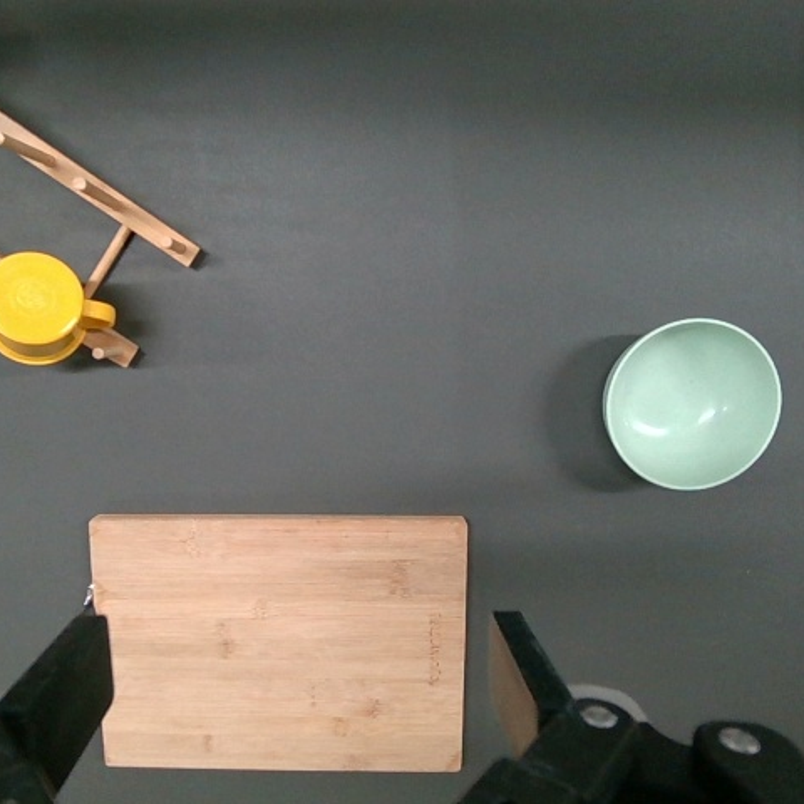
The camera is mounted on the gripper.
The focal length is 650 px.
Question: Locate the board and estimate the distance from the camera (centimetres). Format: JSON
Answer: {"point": [280, 637], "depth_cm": 58}

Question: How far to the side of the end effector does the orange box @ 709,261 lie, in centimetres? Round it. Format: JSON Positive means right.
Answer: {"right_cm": null}

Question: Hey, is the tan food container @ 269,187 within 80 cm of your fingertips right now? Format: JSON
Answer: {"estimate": null}

